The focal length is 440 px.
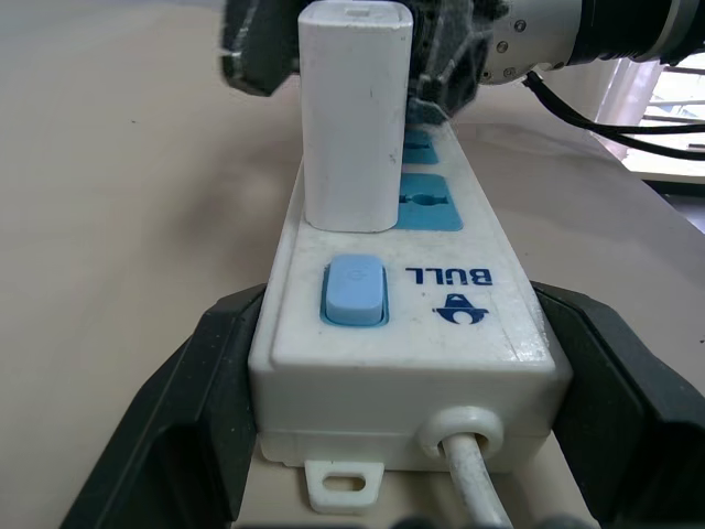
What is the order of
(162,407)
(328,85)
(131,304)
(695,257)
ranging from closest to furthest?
(162,407) < (328,85) < (131,304) < (695,257)

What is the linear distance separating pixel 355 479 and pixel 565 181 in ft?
0.633

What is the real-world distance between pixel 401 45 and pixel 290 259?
4.9cm

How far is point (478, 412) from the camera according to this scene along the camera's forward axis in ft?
0.258

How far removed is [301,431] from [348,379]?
0.017 metres

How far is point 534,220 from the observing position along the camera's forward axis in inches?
7.32

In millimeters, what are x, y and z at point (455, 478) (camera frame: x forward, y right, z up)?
(77, 18, -38)

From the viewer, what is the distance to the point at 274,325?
0.263 feet

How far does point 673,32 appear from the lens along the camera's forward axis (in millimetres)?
201

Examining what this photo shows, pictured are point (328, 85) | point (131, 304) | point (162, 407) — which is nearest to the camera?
point (162, 407)

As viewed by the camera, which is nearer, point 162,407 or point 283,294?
point 162,407

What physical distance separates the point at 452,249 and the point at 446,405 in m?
0.037

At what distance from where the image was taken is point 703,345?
0.133m

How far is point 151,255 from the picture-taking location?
0.145 m

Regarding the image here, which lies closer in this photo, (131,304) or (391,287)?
(391,287)

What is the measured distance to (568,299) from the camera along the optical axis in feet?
0.270

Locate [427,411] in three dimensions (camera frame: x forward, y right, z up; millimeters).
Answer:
(80, 14, -27)

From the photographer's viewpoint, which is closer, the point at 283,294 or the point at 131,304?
the point at 283,294

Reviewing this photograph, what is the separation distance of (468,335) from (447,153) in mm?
90

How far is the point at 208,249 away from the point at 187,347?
85 millimetres

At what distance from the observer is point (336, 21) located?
7.7 centimetres

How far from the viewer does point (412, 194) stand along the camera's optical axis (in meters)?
0.123

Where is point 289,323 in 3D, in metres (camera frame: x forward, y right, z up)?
(0.079, -0.012, -0.010)
